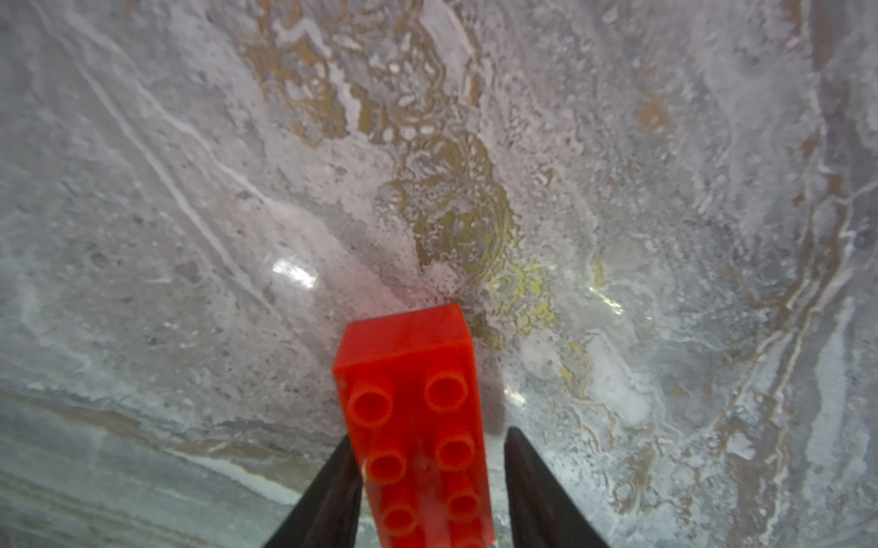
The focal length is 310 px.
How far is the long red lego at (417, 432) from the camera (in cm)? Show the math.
Physical span ≈ 3.0 cm
Edges: (351, 441), (481, 424)
Apparent span = √((481 − 351)² + (441 − 424)²) = 131 px
Depth = focal length × physical span / apparent span = 310 × 3.0 / 131 = 7.1 cm
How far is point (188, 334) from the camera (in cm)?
8.1
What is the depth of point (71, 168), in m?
0.068
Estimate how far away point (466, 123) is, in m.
0.073
